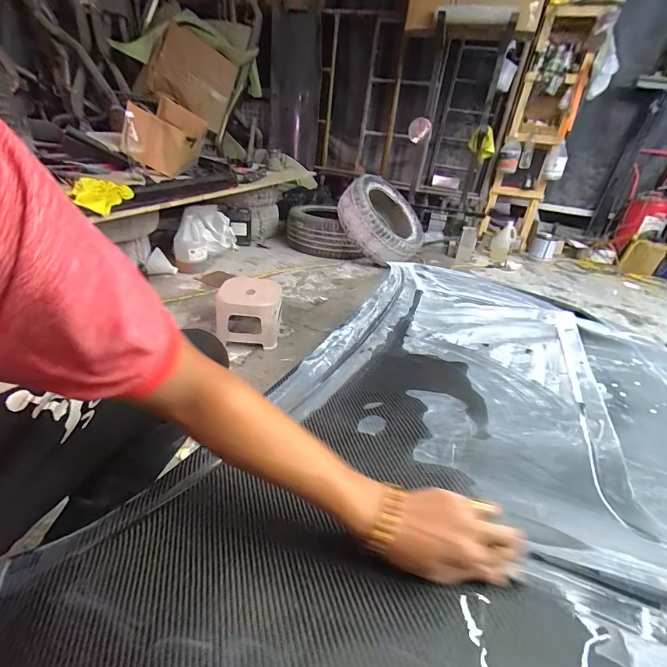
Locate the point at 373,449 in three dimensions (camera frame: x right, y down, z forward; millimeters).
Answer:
(60, 174, 519)

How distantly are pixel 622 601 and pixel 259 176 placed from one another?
2.378 m

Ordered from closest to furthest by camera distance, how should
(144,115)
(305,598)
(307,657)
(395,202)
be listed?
(307,657)
(305,598)
(144,115)
(395,202)

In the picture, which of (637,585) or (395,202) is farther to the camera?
(395,202)

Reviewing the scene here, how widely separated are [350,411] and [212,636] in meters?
0.328

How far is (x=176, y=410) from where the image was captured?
34.2cm

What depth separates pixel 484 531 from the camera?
340mm

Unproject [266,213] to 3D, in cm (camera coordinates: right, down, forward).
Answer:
(-47.1, -84.5, 244.0)

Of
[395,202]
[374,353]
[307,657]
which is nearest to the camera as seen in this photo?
[307,657]

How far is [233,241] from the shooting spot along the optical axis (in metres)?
2.065

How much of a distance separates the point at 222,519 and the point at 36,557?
19.8 cm

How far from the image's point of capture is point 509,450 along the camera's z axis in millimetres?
478

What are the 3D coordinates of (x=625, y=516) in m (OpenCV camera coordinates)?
(0.353, 0.221, 0.418)

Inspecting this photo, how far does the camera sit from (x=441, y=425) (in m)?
0.520

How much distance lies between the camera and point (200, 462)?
0.490 metres

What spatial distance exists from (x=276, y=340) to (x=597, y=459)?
1.031 m

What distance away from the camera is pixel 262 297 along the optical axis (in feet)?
4.170

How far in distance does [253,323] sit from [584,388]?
112.6 cm

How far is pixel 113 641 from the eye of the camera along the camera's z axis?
319 mm

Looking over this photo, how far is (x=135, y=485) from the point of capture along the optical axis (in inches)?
19.60

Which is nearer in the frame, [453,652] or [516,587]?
[453,652]

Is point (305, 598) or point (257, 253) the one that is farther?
point (257, 253)

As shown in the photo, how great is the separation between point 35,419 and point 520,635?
24.01 inches
